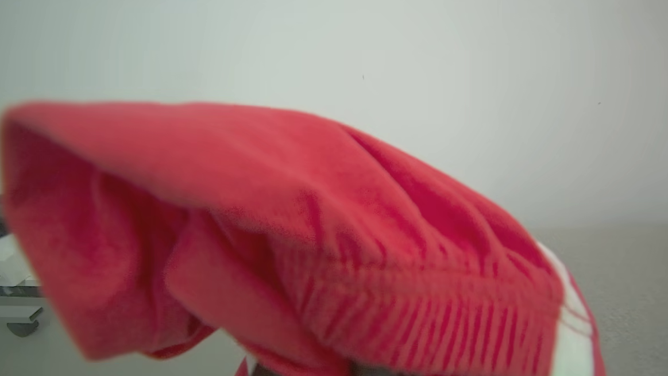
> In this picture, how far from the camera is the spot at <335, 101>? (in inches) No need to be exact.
Somewhere near 25 in.
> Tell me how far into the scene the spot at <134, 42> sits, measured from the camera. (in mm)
Maybe 597 mm.
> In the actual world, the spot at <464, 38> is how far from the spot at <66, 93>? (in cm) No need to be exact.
It comes to 87 cm.
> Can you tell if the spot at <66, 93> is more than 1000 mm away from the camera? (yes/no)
No
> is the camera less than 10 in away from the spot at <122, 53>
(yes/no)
No
